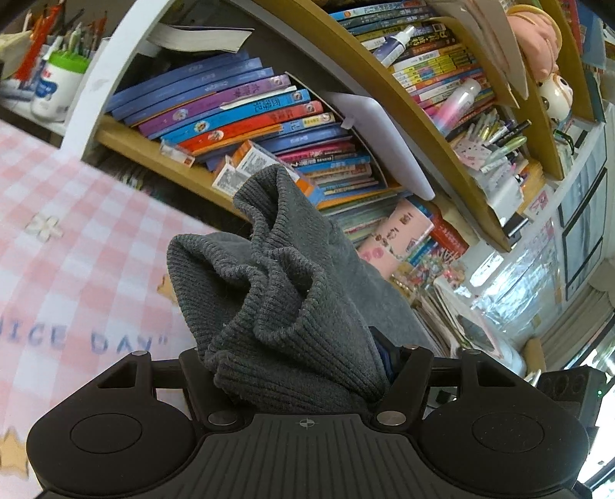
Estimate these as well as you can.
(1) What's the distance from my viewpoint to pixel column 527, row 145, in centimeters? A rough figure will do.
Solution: That's 59 centimetres.
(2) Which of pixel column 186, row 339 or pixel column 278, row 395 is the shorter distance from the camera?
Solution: Closer: pixel column 278, row 395
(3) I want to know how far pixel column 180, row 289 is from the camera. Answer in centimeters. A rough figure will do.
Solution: Estimated at 9 centimetres.
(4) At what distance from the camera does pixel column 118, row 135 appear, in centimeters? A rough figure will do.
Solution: Depth: 30 centimetres.
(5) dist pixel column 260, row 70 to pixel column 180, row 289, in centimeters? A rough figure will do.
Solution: The distance is about 40 centimetres.
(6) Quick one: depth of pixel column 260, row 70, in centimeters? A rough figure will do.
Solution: 35 centimetres from the camera.
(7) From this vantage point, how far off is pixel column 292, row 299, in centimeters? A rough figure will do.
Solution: I'd estimate 8 centimetres.
